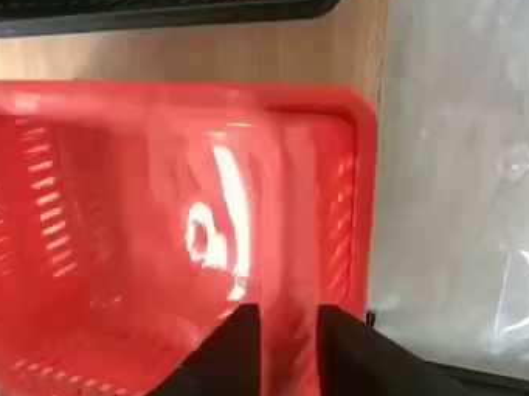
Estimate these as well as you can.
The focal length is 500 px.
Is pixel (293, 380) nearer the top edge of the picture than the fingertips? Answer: no
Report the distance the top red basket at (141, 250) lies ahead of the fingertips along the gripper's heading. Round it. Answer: 12 cm
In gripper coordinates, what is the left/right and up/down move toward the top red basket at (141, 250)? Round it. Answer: 6 cm left, then 3 cm down
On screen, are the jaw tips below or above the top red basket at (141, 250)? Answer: below
